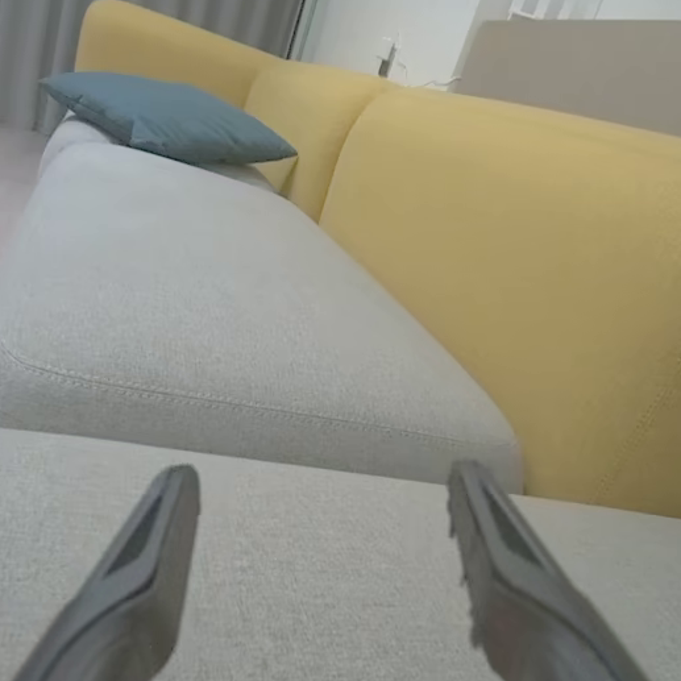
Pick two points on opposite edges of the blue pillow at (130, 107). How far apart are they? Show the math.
Real span ≈ 65.5 cm
Edges: (41, 83), (295, 153)
Span in the image = √((295 - 41)² + (153 - 83)²) = 263 px
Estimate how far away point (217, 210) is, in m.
1.05
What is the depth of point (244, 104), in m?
2.53
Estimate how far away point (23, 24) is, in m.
2.95
